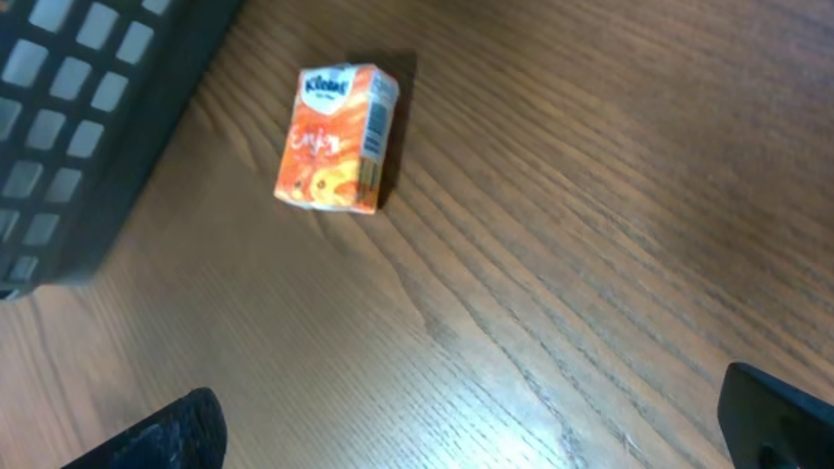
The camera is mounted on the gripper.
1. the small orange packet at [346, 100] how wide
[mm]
About 53 mm, judging by the image.
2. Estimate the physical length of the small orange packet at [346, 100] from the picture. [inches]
I'd guess 3.0 in.
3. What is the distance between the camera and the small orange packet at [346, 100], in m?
It's about 0.249 m away.
